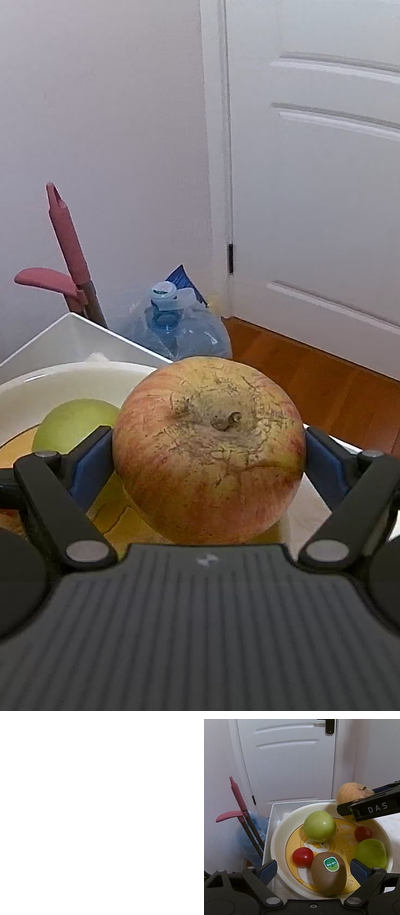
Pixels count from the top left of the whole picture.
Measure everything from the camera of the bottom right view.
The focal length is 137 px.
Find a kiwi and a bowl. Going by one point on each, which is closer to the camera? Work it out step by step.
Kiwi: at (329, 876), depth ~ 16.5 cm
Bowl: at (279, 843), depth ~ 22.1 cm
Comparison: 16.5 < 22.1
Closer: kiwi
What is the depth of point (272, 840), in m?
0.209
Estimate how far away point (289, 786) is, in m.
1.178
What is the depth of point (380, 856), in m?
0.175
